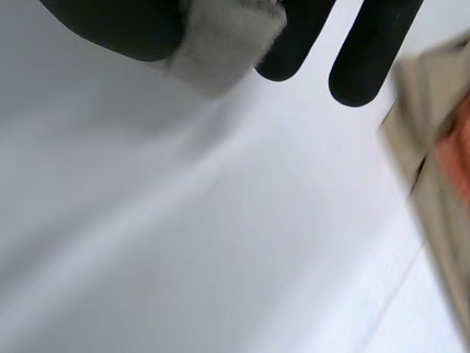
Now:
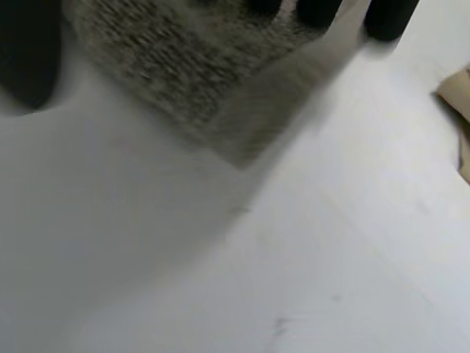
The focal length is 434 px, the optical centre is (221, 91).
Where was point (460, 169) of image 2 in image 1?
[381, 125]
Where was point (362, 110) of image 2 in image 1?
[326, 64]
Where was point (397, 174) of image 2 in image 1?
[331, 116]
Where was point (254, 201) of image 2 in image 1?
[226, 108]
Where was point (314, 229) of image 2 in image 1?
[259, 136]
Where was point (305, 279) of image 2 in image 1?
[241, 162]
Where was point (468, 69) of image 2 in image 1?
[419, 56]
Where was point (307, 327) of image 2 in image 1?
[233, 187]
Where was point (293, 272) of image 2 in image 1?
[236, 156]
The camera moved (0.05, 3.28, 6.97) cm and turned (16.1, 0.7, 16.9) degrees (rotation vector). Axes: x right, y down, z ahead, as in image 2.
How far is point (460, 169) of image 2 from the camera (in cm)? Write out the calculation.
Same point in image 1: (381, 125)
Lens distortion: small
With the camera's turn undone = (381, 125) rotated by (-16.1, -0.7, -16.9) degrees = (404, 200)
Parallax in x = 404 - 460 = -56 px
Pixels from centre = 404 - 221 = 183 px
Depth = (focal length * move right - pixels from centre * move ahead) / parallax = (434 * 0.05 - 183 * 6.97) / (-56) = (21.7 - 1275.51) / (-56) = -1253.81 / (-56) = 22.4 cm
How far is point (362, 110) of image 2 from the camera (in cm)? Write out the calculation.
Same point in image 1: (326, 64)
Lens distortion: small
With the camera's turn undone = (326, 64) rotated by (-16.1, -0.7, -16.9) degrees = (327, 156)
Parallax in y = 156 - 110 = 46 px
Pixels from centre = 156 - 91 = 65 px
Depth = (focal length * move down - pixels from centre * move ahead) / parallax = (434 * 3.28 - 65 * 6.97) / 46 = (1423.52 - 453.05) / 46 = 970.47 / 46 = 21.1 cm
